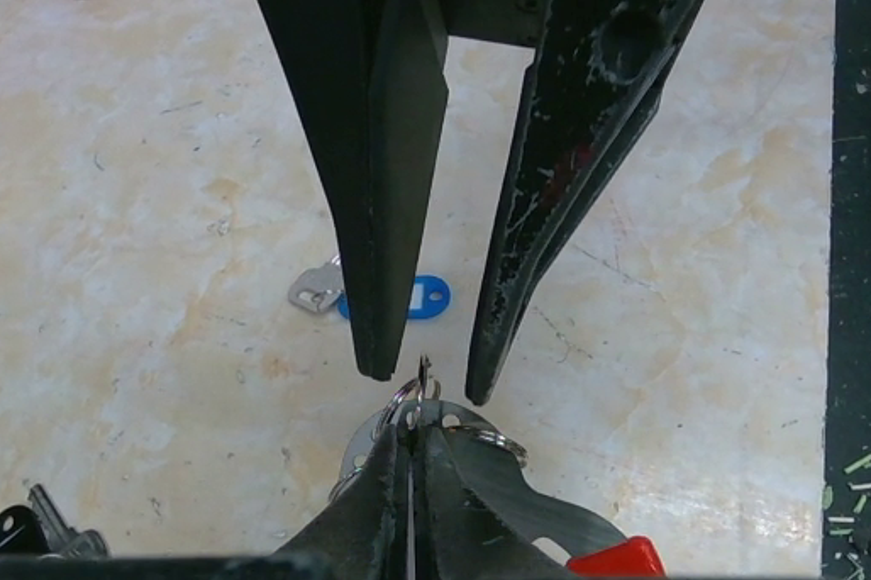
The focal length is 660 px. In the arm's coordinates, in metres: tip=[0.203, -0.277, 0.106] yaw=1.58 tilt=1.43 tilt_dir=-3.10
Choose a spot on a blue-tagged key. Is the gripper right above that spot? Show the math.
Blue-tagged key: pixel (429, 299)
Spot straight below the gripper: (474, 556)
Gap right in the image ≈ -0.014 m
Gap up in the image ≈ 0.106 m
Image right, in the arm's axes = (cos(yaw), sin(yaw)) = (cos(1.58), sin(1.58)) = (-0.009, 1.000)
Image up, in the arm's axes = (-sin(yaw), cos(yaw)) = (-1.000, -0.009)
Move = gap right · image right + gap up · image up = -0.014 · (-0.009, 1.000) + 0.106 · (-1.000, -0.009) = (-0.106, -0.015) m
Target = tip + move = (0.203, -0.277) + (-0.106, -0.015) = (0.097, -0.292) m
Distance to move = √((-0.106)² + (-0.015)²) = 0.107 m
Lined up (within 0.02 m)? 0.107 ≥ 0.02, so no
